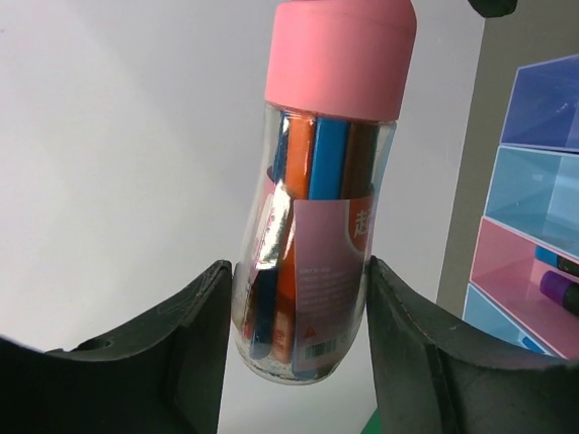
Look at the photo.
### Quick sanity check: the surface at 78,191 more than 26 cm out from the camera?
yes

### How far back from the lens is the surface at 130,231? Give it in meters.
0.599 m

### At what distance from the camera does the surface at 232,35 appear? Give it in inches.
21.9 in

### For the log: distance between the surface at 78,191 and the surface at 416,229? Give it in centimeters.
52.1 cm

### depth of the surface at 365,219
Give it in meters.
0.124 m

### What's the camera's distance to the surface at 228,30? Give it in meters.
0.555 m

